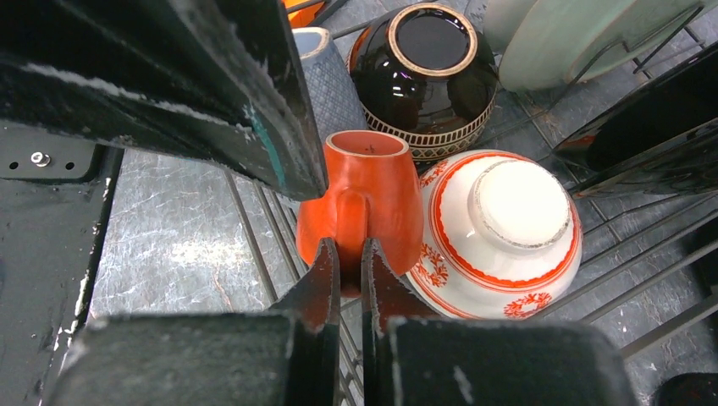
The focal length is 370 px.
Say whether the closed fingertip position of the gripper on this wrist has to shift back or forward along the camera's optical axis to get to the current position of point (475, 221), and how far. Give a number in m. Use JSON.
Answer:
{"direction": "forward", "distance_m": 0.035}

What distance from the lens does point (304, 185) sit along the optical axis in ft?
0.296

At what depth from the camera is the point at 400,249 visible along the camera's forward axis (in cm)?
16.2

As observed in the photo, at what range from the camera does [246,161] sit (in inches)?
3.35

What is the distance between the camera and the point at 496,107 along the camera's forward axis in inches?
11.76

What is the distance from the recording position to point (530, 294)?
0.188m

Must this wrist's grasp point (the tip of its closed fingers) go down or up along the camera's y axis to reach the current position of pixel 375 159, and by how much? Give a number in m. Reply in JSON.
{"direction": "up", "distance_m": 0.035}

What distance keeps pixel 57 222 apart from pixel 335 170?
0.235 meters

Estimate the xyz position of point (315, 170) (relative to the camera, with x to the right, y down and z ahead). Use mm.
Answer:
(-10, -8, 85)

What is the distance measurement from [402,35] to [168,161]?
19.4cm

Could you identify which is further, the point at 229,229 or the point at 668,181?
the point at 229,229

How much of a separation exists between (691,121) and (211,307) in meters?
0.268

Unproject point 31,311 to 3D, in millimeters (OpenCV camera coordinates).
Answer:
(-215, 71, 240)

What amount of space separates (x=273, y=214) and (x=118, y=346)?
23.7cm

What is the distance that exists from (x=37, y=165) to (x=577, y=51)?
0.366 meters

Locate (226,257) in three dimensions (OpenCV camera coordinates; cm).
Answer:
(-9.1, 3.7, 25.5)

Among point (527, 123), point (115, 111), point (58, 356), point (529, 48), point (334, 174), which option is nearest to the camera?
point (115, 111)

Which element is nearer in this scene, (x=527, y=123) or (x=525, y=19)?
(x=525, y=19)

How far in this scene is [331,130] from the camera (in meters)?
0.191

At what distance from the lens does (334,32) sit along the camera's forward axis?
322 millimetres

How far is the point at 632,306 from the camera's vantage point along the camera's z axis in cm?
24.7

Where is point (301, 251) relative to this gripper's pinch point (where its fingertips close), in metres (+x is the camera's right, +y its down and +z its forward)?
(-0.025, 0.006, 0.023)

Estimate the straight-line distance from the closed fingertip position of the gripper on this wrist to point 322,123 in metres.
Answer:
0.072

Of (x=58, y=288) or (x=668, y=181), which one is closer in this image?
(x=668, y=181)

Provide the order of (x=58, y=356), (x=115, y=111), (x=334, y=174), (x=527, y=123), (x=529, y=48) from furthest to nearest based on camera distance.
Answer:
(x=527, y=123) > (x=58, y=356) > (x=529, y=48) > (x=334, y=174) > (x=115, y=111)

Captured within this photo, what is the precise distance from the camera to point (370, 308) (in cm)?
8.0

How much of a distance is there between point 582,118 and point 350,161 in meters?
0.242
